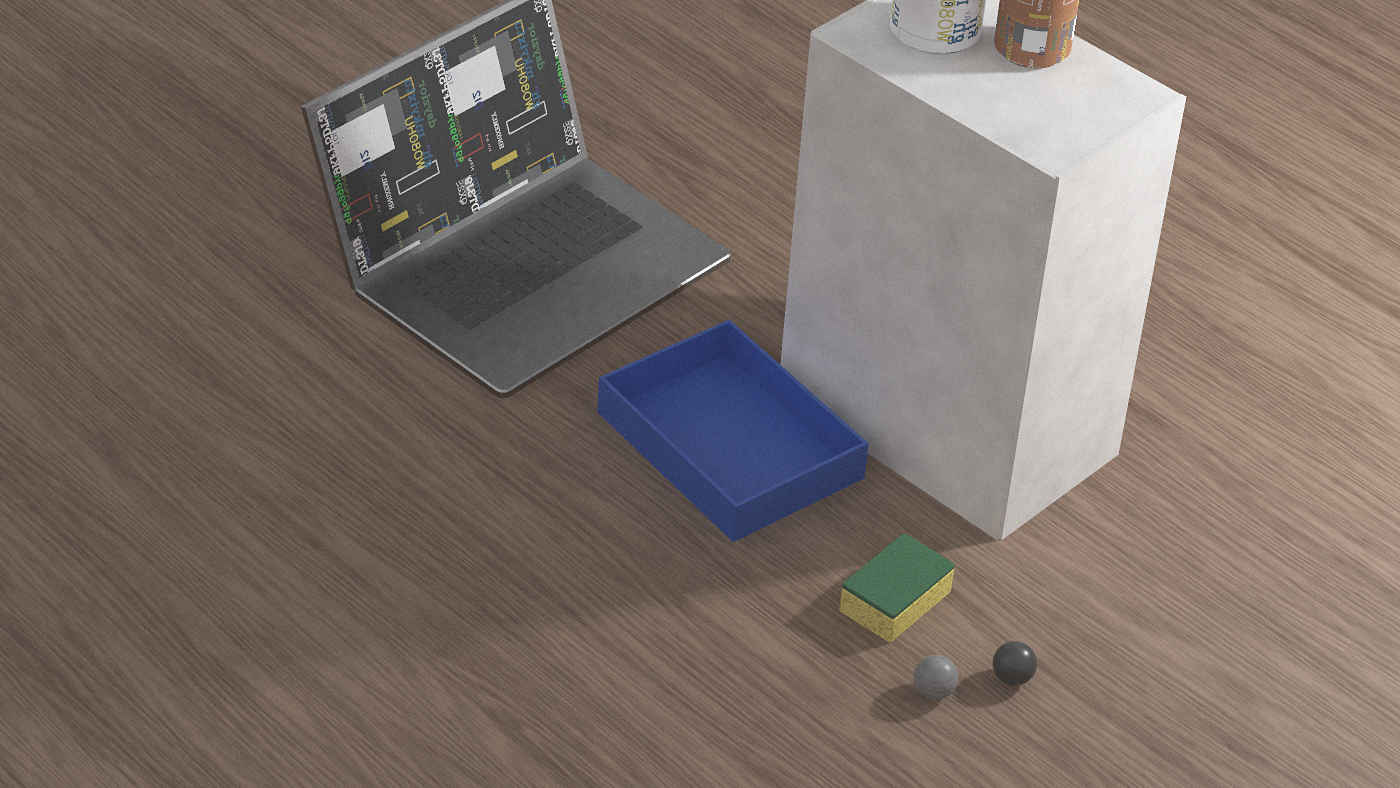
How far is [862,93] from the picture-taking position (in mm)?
3017

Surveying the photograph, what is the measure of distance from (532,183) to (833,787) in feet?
3.050

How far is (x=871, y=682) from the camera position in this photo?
3.025m

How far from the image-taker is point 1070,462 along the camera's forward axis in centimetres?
321.1

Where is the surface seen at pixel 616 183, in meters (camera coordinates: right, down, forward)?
(-0.095, -0.239, 3.573)

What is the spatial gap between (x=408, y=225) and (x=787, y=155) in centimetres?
47.7

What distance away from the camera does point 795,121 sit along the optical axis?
3700 millimetres

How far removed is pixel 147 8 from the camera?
3804 mm

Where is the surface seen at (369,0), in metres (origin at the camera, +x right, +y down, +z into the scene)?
(-0.403, -0.480, 3.841)

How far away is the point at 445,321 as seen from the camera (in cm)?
337.6

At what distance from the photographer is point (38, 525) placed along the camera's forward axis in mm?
3127

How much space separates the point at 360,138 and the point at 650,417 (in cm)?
43.9

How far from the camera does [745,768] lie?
2.934 m

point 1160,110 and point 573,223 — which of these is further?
point 573,223

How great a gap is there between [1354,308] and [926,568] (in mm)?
697

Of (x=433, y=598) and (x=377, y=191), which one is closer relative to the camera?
(x=433, y=598)

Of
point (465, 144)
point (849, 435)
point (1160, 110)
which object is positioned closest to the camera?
point (1160, 110)
